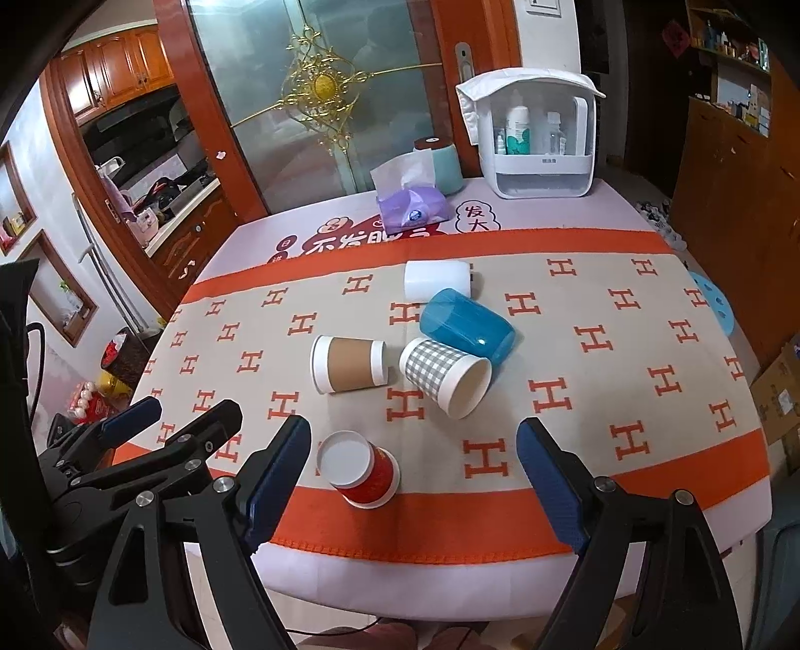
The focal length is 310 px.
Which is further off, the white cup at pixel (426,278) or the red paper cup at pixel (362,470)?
white cup
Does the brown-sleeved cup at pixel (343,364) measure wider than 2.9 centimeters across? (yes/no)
Yes
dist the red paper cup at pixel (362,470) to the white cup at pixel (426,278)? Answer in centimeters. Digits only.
27.9
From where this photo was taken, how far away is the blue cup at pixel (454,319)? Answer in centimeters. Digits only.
36.9
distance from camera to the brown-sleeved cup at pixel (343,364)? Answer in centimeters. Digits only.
35.8
